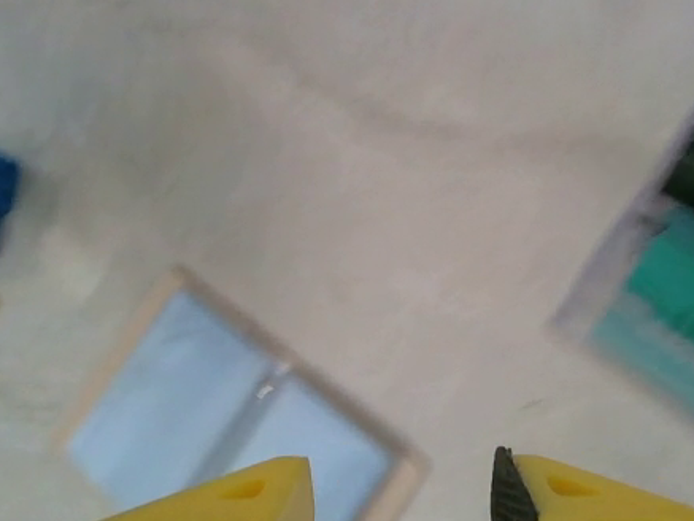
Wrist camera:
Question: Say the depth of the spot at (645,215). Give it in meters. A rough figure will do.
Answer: 0.20 meters

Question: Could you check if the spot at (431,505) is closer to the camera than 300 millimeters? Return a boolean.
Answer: true

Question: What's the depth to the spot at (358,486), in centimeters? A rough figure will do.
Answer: 25 centimeters

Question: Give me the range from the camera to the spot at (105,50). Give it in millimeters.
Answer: 370 millimeters

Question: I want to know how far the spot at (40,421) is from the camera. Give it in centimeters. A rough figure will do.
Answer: 33 centimeters

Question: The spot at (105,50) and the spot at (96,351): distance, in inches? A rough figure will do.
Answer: 7 inches

